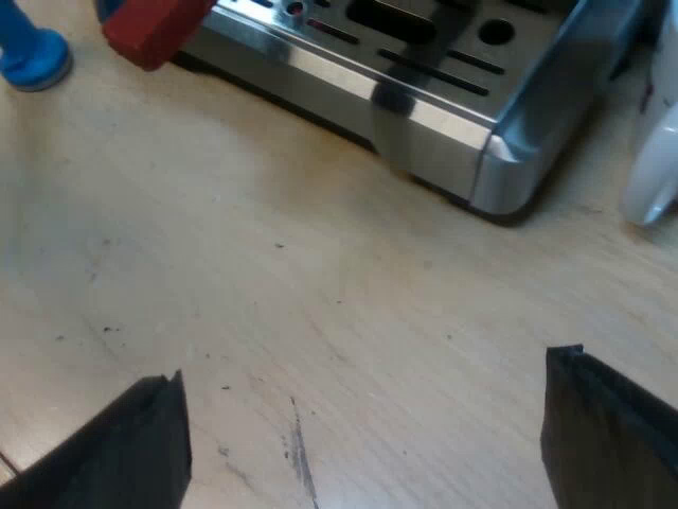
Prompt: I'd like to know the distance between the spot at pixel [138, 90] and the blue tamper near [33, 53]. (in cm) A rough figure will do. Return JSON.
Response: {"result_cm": 8}

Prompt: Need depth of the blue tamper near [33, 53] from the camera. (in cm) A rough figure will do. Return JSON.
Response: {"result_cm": 45}

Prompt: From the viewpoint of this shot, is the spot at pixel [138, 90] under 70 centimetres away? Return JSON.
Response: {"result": true}

